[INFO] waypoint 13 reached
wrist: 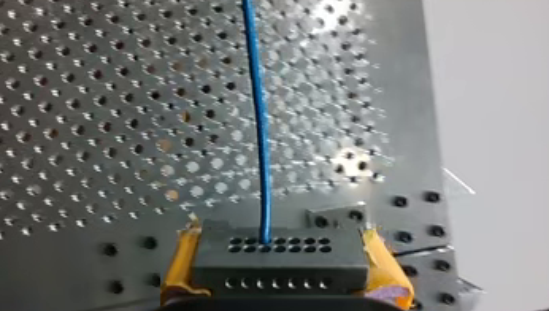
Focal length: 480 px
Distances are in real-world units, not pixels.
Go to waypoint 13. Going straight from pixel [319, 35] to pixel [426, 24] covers 3.7 in.
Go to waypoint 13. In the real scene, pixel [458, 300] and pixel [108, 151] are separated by 12.6 in, point to point.
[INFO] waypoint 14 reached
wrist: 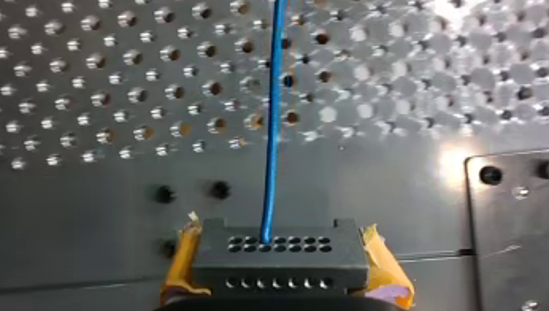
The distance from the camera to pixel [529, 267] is 9.7 in.
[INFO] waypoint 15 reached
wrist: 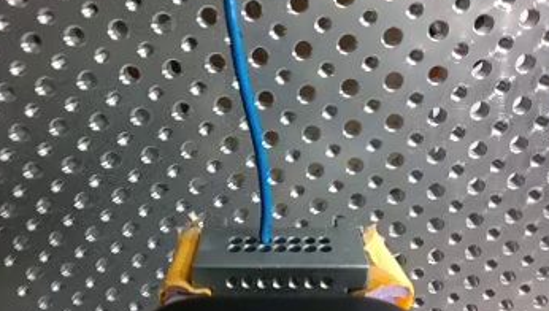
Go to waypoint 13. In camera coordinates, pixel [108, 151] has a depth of 14.6 in.
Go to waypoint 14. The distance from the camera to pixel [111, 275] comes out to 10.2 in.
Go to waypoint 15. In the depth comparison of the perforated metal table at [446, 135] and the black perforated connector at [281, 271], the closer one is the black perforated connector.
